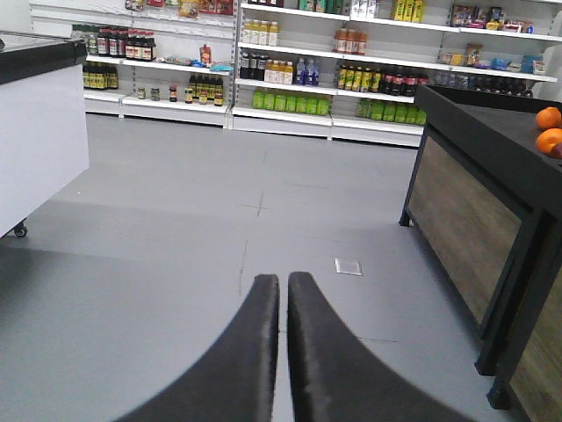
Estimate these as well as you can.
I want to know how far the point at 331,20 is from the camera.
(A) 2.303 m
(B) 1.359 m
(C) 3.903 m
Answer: C
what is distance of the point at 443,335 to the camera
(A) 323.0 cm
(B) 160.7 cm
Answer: B
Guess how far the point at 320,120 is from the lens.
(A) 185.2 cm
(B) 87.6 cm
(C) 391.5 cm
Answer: C
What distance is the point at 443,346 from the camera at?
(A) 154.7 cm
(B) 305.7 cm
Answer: A
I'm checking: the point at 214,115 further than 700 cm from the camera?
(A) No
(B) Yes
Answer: A
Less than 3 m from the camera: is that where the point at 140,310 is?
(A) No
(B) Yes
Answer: B
